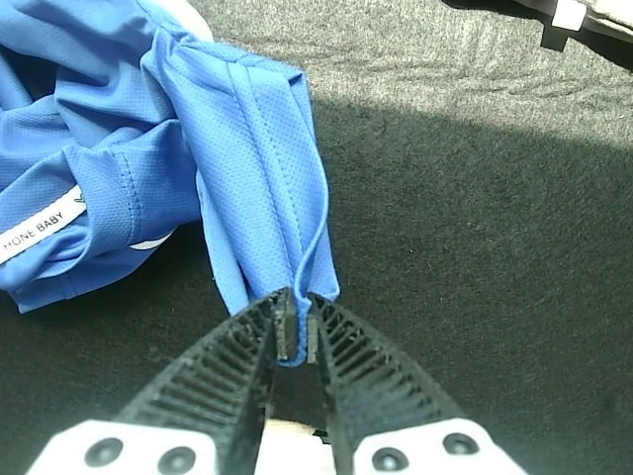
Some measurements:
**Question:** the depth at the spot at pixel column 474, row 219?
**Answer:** 24.9 centimeters

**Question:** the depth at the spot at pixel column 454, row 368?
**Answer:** 25.5 centimeters

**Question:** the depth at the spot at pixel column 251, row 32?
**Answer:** 23.8 centimeters

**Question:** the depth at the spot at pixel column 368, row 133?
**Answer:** 24.4 centimeters

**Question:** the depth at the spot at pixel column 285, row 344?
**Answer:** 13.0 centimeters

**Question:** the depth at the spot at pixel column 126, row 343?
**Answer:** 24.6 centimeters

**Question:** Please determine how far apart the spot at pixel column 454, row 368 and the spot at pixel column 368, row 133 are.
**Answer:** 14.1 centimeters

